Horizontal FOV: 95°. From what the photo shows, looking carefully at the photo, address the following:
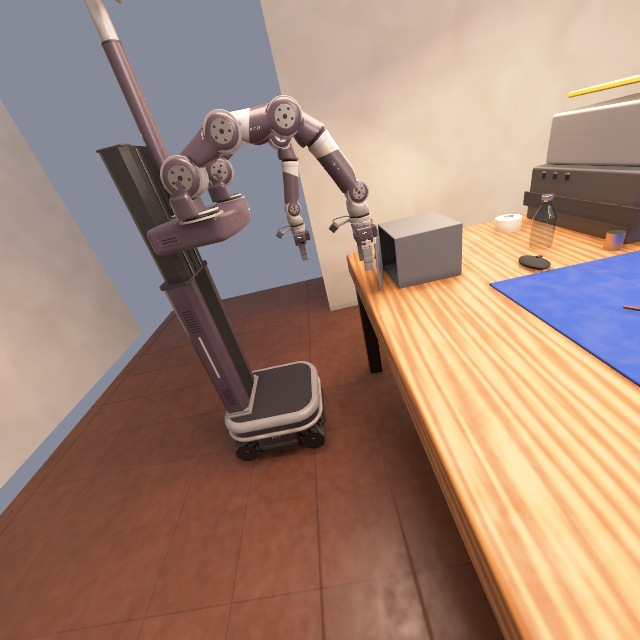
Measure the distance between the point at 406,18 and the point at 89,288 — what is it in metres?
2.965

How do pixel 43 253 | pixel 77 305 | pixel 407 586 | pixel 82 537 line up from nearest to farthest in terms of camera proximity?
pixel 407 586 → pixel 82 537 → pixel 43 253 → pixel 77 305

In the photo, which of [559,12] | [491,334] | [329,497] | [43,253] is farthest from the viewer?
[43,253]

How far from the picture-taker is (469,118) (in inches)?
75.32

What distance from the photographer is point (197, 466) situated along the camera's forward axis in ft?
4.743

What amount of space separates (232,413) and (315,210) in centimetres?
151.0

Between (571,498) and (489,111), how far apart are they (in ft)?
7.625

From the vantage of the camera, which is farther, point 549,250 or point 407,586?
point 549,250

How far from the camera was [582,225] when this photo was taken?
1.076 m

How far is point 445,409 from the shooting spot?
21.90 inches

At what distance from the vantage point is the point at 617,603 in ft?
1.001

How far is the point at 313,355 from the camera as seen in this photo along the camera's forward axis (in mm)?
2033

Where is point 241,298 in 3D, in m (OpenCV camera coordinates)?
(-0.871, -0.239, 3.248)

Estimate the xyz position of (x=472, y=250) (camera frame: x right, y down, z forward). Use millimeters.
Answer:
(614, -280, 1178)

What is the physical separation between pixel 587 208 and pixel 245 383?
59.31 inches

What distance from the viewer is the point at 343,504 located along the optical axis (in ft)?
3.750

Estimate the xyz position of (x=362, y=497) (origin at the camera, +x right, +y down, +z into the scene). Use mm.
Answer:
(167, 698, 1150)

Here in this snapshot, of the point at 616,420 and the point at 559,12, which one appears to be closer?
the point at 616,420

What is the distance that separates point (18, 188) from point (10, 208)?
196 mm

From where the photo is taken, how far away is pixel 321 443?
4.479ft

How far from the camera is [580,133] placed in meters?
1.039

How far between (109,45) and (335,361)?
1.661m

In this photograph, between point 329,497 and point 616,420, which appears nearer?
point 616,420
